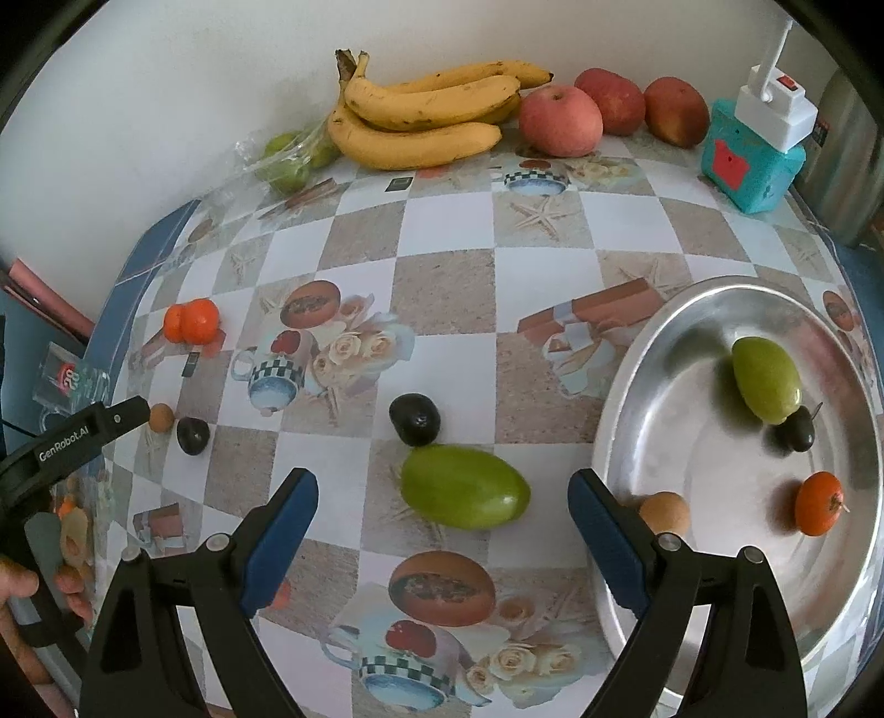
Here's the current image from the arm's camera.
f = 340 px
Q: Looking at the front of a transparency of this image, is the dark fruit at <415, 417> on the right or left of the orange fruit at <200, 312>?
A: right
Q: Starting your eye at the dark fruit at <415, 417> in the image and moving it to the orange fruit at <200, 312>, does your gaze move left or right?
A: left
Q: Moving the green fruit at <458, 487> and the orange fruit at <200, 312> only sideways so that one eclipses the other as seen from the camera, which gets eclipsed, the green fruit at <458, 487> or the orange fruit at <200, 312>?
A: the orange fruit
